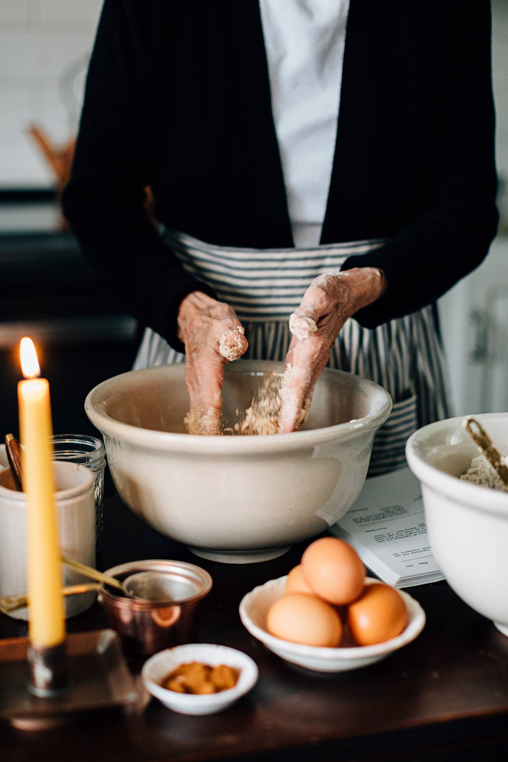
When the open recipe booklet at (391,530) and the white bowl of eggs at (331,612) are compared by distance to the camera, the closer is the white bowl of eggs.
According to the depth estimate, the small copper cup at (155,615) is 0.82 m from the camera.
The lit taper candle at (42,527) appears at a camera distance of 0.72 m.
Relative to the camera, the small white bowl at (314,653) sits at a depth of 0.80 m.
